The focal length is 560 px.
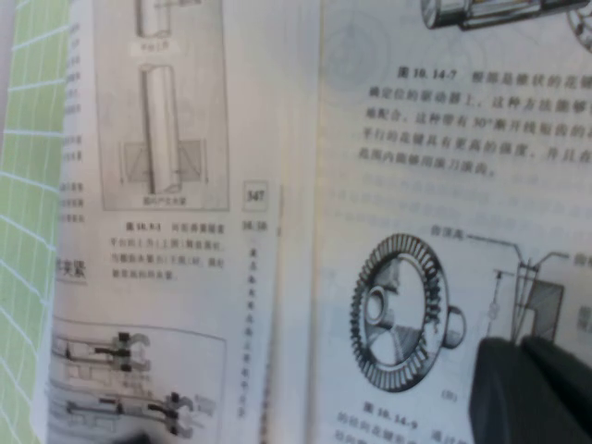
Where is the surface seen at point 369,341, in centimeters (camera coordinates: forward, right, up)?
(17.7, 2.4, -3.4)

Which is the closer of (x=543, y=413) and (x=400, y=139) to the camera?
(x=543, y=413)

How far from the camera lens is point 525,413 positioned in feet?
0.284

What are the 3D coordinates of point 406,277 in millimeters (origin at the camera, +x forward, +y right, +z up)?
(168, 33, -13)

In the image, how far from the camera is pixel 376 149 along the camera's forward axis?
0.576 feet

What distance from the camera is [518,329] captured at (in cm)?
14.5

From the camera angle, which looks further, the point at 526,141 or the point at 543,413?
the point at 526,141

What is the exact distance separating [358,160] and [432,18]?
4.6 cm

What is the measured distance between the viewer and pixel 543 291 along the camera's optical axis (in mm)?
141

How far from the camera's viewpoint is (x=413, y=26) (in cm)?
16.8

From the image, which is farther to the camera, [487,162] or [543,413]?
[487,162]

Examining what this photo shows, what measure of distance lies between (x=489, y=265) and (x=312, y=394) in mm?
77

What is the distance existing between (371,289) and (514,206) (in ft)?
0.167

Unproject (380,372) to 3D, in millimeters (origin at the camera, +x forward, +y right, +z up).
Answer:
(174, 27, -43)

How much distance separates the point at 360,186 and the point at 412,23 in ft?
0.166

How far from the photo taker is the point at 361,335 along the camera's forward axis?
18.0 cm

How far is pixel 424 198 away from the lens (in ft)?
0.539

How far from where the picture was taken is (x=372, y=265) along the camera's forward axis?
0.177 metres

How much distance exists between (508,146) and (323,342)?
0.283 ft

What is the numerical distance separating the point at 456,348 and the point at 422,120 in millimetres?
66

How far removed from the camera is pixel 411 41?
16.8 cm
